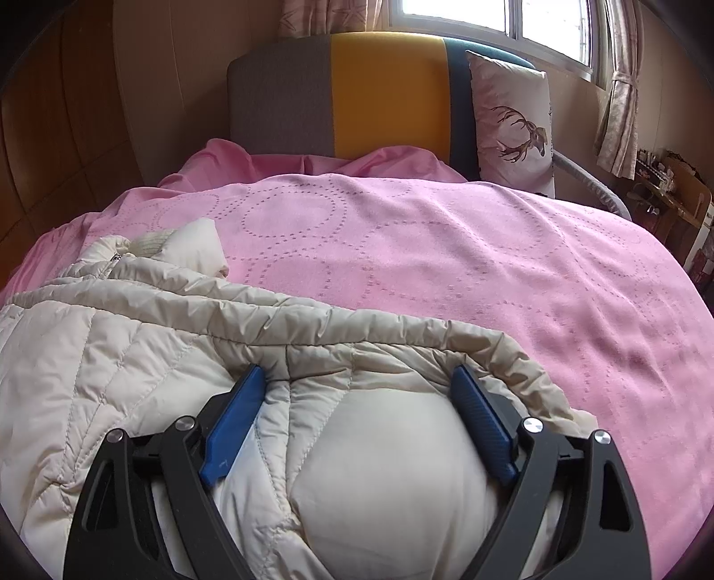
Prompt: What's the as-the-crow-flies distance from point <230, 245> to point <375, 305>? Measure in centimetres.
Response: 15.6 cm

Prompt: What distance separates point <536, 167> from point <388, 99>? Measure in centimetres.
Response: 53.1 cm

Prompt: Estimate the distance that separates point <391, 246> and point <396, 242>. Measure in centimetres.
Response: 0.8 cm

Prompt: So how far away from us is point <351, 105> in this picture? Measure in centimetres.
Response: 72.1 cm

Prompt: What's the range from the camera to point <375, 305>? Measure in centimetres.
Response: 18.8 cm

